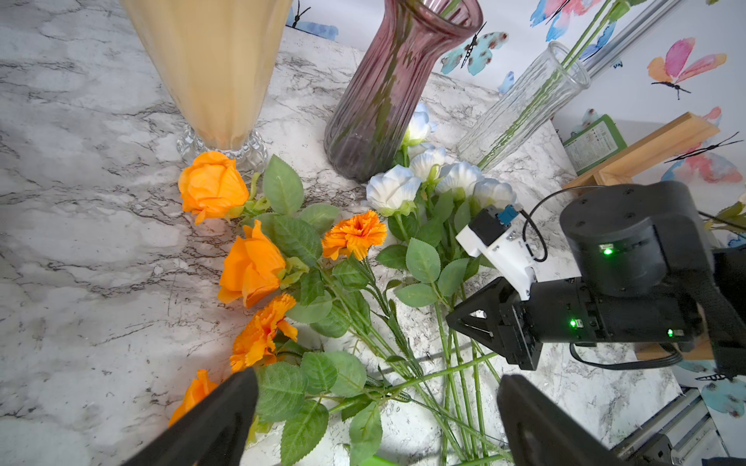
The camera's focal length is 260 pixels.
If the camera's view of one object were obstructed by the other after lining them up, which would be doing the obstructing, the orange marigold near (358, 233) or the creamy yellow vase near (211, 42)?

the creamy yellow vase

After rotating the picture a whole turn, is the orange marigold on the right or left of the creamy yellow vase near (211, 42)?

right

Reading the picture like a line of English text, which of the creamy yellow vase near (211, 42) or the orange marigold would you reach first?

the creamy yellow vase

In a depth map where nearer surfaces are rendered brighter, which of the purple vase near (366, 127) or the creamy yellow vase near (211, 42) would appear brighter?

the creamy yellow vase

